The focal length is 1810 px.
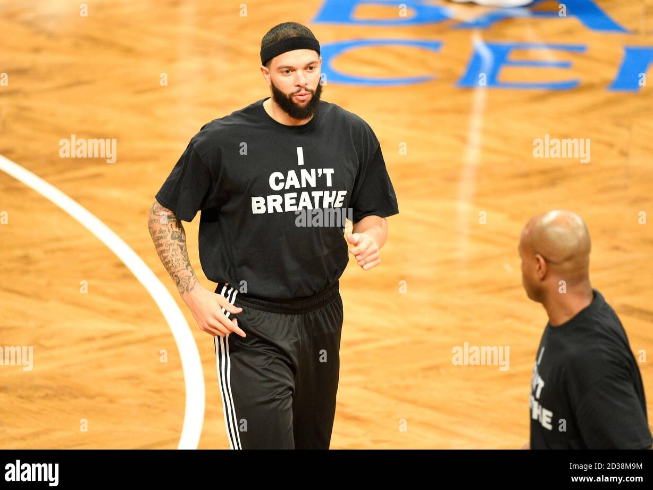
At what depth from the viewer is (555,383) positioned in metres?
5.42

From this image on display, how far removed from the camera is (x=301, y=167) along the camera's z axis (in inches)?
286

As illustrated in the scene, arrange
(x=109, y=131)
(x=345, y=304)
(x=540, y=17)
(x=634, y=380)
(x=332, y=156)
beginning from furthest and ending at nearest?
(x=540, y=17)
(x=109, y=131)
(x=345, y=304)
(x=332, y=156)
(x=634, y=380)

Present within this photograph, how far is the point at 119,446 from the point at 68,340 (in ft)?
5.77

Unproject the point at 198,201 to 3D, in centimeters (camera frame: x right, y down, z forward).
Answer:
(-51, -17, 723)

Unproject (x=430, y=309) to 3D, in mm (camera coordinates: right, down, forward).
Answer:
(680, 421, 11861)

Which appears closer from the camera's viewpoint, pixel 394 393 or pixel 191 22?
pixel 394 393

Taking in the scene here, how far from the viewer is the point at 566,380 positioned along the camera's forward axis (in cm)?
535

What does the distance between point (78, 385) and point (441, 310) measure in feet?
8.32

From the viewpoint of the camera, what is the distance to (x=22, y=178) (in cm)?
1428

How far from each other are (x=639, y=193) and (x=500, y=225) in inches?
49.7

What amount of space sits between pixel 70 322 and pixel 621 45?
7.81 m

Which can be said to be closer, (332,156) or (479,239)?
(332,156)

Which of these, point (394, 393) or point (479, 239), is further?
point (479, 239)

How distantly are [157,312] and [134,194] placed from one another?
7.55 ft

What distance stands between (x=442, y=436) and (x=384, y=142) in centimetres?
533

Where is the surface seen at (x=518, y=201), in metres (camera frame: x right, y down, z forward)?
(1.44, -0.32, 13.60)

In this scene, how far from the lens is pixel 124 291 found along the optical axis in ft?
39.7

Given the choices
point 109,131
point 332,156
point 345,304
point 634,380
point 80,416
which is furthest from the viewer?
point 109,131

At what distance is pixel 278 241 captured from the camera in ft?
23.7

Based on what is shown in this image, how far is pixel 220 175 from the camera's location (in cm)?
716

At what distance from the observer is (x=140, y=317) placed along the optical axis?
11671 mm

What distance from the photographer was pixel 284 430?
23.3 ft
